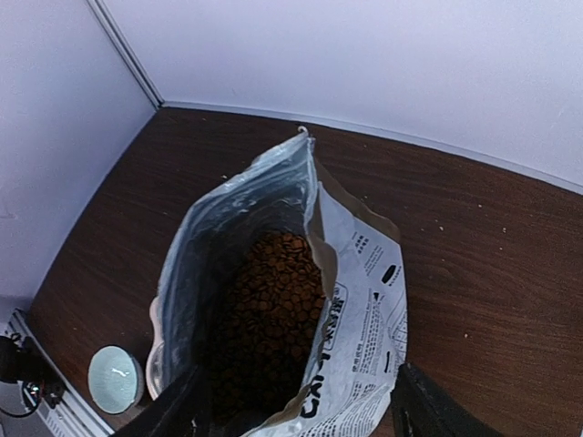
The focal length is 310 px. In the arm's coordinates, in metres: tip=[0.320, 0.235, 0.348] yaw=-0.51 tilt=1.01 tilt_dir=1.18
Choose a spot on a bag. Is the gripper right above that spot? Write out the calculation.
Bag: at (364, 309)
Spot straight below the gripper: (330, 387)
Offset right in the picture ≈ 0.025 m
Offset up in the picture ≈ 0.052 m
Picture right, in the arm's axes = (cos(yaw), sin(yaw)) = (cos(-0.51), sin(-0.51)) = (0.873, -0.488)
Picture up, in the arm's axes = (-sin(yaw), cos(yaw)) = (0.488, 0.873)
Move = offset right * picture right + offset up * picture up = 0.025 * (0.873, -0.488) + 0.052 * (0.488, 0.873) = (0.047, 0.033) m
Goal = tip + move = (0.320, 0.235) + (0.047, 0.033) = (0.367, 0.268) m
Distance to move = sqrt(0.047^2 + 0.033^2) = 0.057 m
Lined up (within 0.02 m)? 0.057 >= 0.02, so no
